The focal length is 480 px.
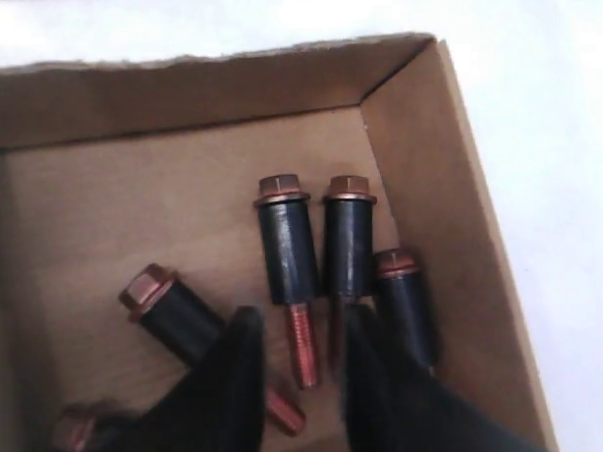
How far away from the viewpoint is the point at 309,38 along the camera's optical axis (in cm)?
19.3

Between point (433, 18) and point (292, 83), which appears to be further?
point (433, 18)

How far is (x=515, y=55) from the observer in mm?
228

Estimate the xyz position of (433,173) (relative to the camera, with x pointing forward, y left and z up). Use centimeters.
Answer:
(16.0, -4.3, 1.7)

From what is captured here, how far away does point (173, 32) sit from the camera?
0.174 metres

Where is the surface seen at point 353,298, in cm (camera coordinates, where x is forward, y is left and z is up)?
(17.5, -1.8, -2.6)

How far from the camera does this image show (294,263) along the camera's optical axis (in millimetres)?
169

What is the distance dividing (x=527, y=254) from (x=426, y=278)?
0.070m

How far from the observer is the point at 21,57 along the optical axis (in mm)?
157

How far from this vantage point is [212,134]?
17.6cm

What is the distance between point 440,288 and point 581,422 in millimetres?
112

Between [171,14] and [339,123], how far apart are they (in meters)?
0.075

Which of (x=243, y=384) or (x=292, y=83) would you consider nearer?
(x=243, y=384)

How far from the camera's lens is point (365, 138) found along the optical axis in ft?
0.642

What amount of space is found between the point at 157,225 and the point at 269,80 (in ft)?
0.209

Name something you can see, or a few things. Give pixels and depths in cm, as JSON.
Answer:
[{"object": "cardboard box", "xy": [474, 236], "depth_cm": 15.0}]

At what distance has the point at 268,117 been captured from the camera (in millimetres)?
183

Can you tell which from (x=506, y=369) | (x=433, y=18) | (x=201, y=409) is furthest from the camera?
(x=433, y=18)
